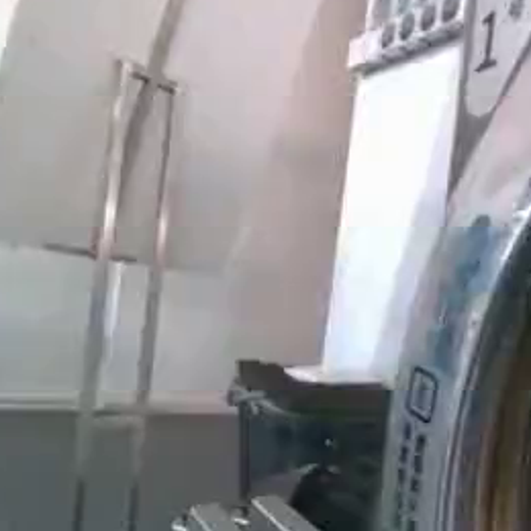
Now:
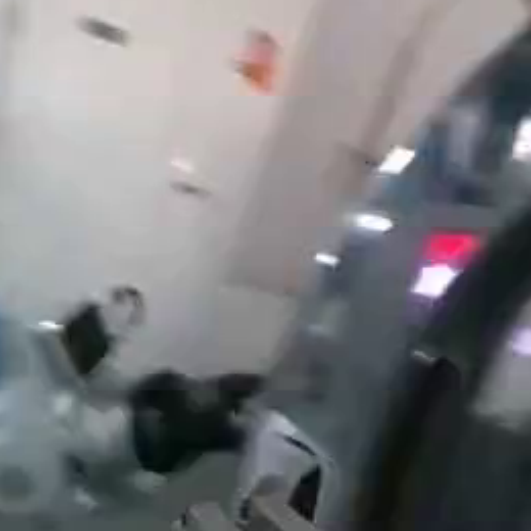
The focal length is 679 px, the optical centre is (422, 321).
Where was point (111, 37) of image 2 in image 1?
out of view
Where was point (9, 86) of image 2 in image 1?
out of view
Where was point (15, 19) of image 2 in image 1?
out of view
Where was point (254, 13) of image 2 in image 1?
out of view
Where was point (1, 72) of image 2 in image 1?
out of view
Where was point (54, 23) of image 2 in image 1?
out of view
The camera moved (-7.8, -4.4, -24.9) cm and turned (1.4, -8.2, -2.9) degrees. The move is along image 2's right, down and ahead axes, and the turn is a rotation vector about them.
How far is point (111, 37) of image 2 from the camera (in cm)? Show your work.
Same point in image 1: out of view, so can't triangulate
Estimated depth ~ 143.4 cm
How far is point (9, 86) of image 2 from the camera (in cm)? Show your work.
Same point in image 1: out of view, so can't triangulate
Estimated depth ~ 139.2 cm
